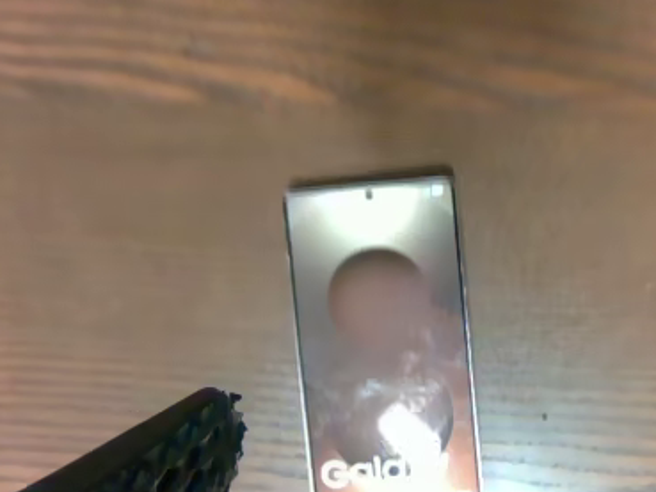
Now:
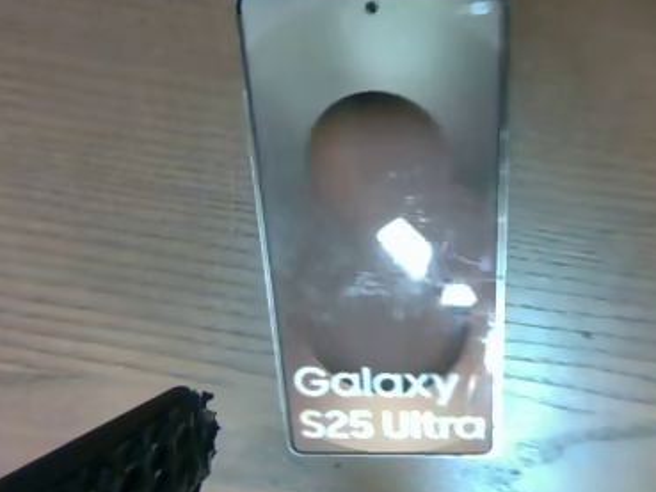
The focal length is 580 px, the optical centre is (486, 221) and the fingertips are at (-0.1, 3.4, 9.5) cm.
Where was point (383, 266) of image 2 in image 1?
[384, 372]
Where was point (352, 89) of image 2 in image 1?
[358, 247]
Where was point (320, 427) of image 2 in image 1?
out of view
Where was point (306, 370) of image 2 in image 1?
[330, 464]
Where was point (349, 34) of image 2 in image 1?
[355, 212]
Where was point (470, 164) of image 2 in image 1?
[441, 290]
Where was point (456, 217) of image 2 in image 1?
[434, 330]
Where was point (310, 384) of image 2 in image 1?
[333, 477]
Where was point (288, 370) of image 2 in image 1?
[317, 466]
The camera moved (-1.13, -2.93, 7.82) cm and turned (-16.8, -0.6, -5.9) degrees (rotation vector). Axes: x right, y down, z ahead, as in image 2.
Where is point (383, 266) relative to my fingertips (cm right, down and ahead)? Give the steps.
Same point in image 1: (384, 372)
Lens distortion: small
Corrected for the turn = (384, 372) rotated by (16.8, 0.6, 5.9) degrees = (387, 188)
Shift in y = 188 - 266 = -78 px
Pixels from centre = 188 - 221 = -33 px
Depth = (focal length × move down - pixels from centre × move ahead) / shift = (580 × (-2.93) - (-33) × 7.82) / (-78) = (-1699.4 - (-258.06)) / (-78) = -1441.34 / (-78) = 18.5 cm
Right of the camera = (x - centre x) × depth / focal length = (383 - 486) × 18.5 / 580 = -3.3 cm
Down from the camera = (y - centre y) × depth / focal length = (266 - 221) × 18.5 / 580 = 1.4 cm
From the fingertips = (right, down, depth) - fingertips = (-3.3, 1.4, 18.5) - (-0.1, 3.4, 9.5) = (-3.2, -2.0, 9.0) cm
Would closing now pinch that exact spot? no
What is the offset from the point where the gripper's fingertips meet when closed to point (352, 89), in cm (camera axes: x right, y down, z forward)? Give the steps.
Same point in image 1: (358, 247)
Lens distortion: small
Corrected for the turn = (358, 247) rotated by (16.8, 0.6, 5.9) degrees = (367, 61)
Shift in y = 61 - 89 = -28 px
Pixels from centre = 61 - 221 = -160 px
Depth = (focal length × move down - pixels from centre × move ahead) / shift = (580 × (-2.93) - (-160) × 7.82) / (-28) = (-1699.4 - (-1251.2)) / (-28) = -448.2 / (-28) = 16.0 cm
Right of the camera = (x - centre x) × depth / focal length = (352 - 486) × 16.0 / 580 = -3.7 cm
Down from the camera = (y - centre y) × depth / focal length = (89 - 221) × 16.0 / 580 = -3.6 cm
From the fingertips = (right, down, depth) - fingertips = (-3.7, -3.6, 16.0) - (-0.1, 3.4, 9.5) = (-3.6, -7.0, 6.5) cm
Would closing now pinch that exact spot? no
